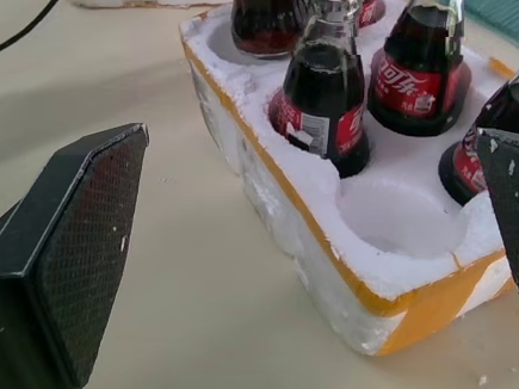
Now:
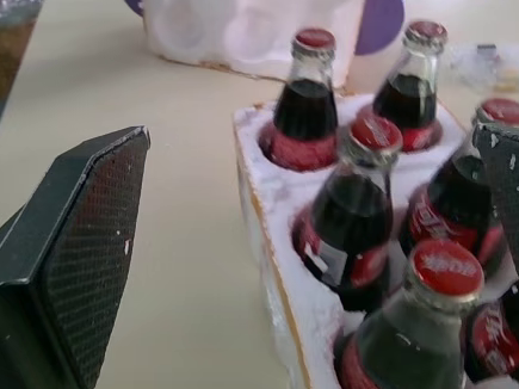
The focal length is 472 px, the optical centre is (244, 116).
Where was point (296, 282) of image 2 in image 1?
[287, 156]
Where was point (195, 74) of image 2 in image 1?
[122, 16]
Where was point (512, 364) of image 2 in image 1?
hidden
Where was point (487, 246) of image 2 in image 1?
[450, 88]
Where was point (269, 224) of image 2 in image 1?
[245, 114]
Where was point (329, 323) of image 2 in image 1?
[329, 184]
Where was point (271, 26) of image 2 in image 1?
out of view
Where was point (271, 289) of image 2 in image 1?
[260, 180]
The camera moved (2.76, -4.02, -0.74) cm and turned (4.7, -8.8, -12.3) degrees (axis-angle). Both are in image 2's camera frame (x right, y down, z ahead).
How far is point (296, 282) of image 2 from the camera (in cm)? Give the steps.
In image 1: (287, 156)
Lens distortion: small
With the camera's turn undone = (287, 156) rotated by (-4.7, 8.8, 12.3) degrees = (348, 213)
Disparity in y = 213 - 282 = -69 px
Pixels from centre = 213 - 116 = 97 px
Depth = (focal length * move down - pixels from centre * move ahead) / disparity = (472 * (-4.02) - 97 * (-0.74)) / (-69) = (-1897.44 - (-71.78)) / (-69) = -1825.66 / (-69) = 26.5 cm
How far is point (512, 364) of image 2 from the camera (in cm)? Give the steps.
In image 1: hidden, so can't triangulate
Estimated depth: about 23.1 cm
